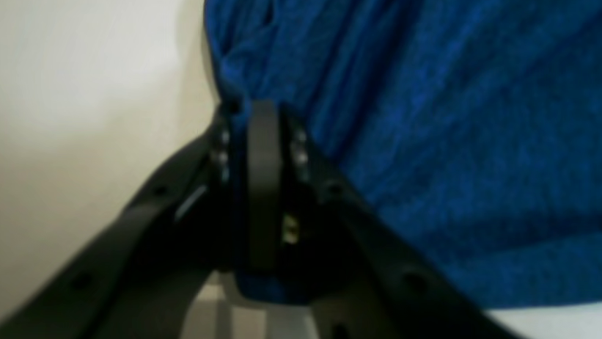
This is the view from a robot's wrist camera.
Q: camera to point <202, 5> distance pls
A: Point <202, 5> sits about 13.2 cm away.
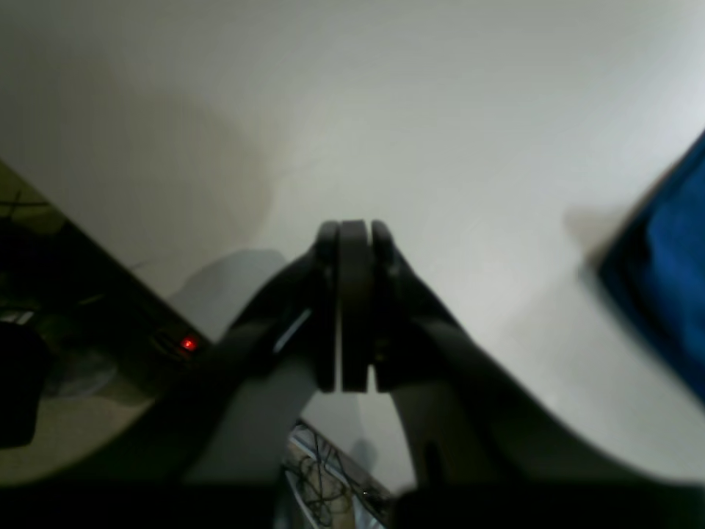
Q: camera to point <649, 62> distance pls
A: Point <649, 62> sits about 19.9 cm away.
